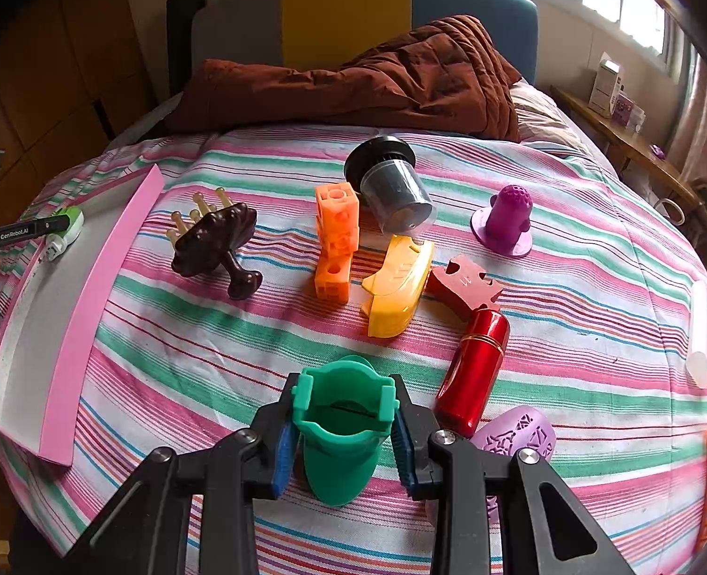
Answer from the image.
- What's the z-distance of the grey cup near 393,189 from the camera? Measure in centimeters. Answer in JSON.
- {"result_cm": 18.0}
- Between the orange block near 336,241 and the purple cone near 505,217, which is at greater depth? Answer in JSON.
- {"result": "purple cone"}
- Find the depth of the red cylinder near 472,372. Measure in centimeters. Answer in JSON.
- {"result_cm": 12.4}
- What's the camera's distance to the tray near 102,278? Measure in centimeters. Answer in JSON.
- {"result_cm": 16.2}
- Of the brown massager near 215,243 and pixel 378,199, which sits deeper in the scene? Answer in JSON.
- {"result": "pixel 378,199"}
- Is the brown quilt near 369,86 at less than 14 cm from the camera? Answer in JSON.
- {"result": false}
